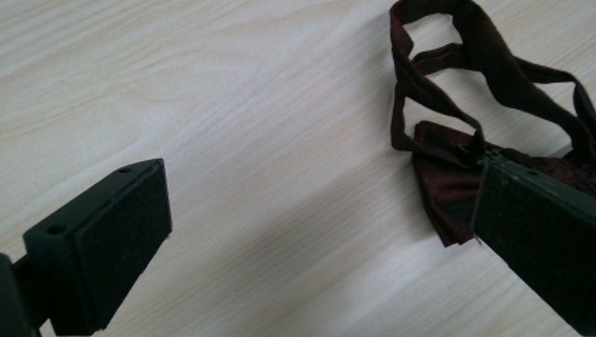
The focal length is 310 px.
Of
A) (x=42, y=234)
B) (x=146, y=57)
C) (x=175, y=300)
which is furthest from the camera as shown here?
(x=146, y=57)

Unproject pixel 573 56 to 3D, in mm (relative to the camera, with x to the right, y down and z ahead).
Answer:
(151, -61, 167)

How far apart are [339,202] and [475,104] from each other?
88 mm

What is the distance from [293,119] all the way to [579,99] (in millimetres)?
138

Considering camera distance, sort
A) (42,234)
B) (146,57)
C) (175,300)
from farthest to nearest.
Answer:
1. (146,57)
2. (175,300)
3. (42,234)

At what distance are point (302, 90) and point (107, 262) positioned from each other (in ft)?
0.38

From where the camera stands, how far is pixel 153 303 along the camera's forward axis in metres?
0.13

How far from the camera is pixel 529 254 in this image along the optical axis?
0.07 m

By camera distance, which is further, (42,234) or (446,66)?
(446,66)

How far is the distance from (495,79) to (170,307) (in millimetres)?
184

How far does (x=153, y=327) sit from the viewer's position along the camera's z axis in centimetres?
13.0

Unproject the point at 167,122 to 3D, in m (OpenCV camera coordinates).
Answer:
(-0.062, -0.022, 0.148)

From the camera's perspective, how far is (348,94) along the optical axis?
155 mm

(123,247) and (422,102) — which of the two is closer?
(123,247)

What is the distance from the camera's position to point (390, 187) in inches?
5.81

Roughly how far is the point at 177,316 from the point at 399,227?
4.16 inches

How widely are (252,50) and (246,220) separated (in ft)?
0.28

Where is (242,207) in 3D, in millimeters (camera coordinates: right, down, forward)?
(-25, 18, 142)

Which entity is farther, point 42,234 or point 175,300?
point 175,300

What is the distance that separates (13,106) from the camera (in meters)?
0.14

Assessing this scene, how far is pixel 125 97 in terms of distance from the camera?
0.488 feet

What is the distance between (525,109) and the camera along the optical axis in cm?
14.9

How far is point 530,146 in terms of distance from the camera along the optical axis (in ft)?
0.51
